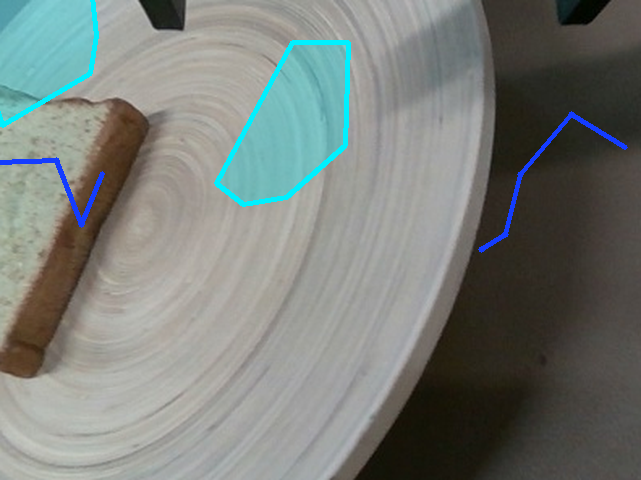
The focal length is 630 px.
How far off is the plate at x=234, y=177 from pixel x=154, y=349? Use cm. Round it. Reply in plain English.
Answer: About 7 centimeters, straight-line.
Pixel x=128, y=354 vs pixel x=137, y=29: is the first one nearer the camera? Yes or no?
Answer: Yes
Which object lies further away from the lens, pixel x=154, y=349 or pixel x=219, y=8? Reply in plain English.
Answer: Pixel x=219, y=8.
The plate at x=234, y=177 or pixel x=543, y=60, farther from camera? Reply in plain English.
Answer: The plate at x=234, y=177, by depth.
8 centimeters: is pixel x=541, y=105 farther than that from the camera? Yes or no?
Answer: Yes
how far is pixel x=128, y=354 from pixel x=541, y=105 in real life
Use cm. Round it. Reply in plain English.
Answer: 16 centimeters
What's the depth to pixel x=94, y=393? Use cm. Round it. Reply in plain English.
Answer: That's 22 centimeters.
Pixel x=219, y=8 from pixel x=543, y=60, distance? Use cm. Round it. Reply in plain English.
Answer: approx 14 centimeters
